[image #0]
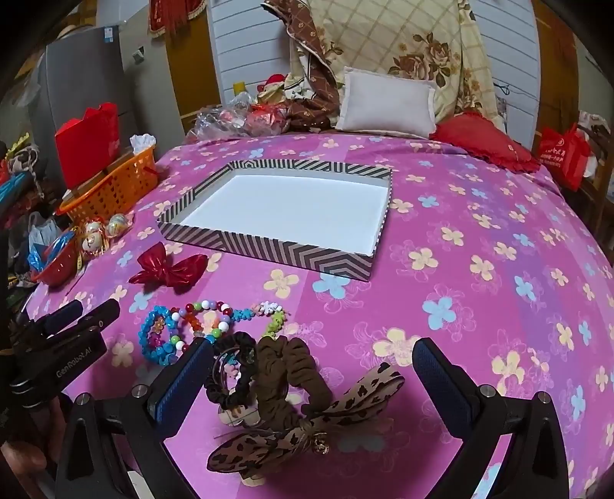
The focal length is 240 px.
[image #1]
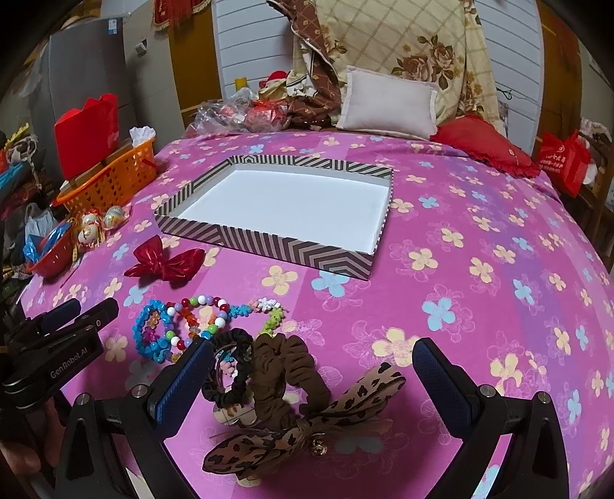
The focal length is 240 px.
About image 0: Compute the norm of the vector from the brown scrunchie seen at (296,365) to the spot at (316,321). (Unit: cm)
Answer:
Roughly 5.8 cm.
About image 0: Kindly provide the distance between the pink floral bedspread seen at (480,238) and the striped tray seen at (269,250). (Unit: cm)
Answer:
approx 29.2 cm
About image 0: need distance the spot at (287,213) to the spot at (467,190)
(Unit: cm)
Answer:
About 35.7 cm.
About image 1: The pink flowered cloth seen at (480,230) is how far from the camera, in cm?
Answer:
Depth: 29.2 cm.
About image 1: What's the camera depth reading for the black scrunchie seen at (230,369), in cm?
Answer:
About 17.5 cm.
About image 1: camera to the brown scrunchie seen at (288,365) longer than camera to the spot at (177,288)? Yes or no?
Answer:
No.
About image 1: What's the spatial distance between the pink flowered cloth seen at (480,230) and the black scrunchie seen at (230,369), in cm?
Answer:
They're about 37.6 cm apart.
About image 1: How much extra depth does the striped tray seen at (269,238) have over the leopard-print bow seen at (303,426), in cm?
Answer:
11.1 cm, approximately.
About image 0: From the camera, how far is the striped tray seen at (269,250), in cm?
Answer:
25.7 cm or so.
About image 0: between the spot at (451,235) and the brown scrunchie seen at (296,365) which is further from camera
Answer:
The spot at (451,235) lies farther out.
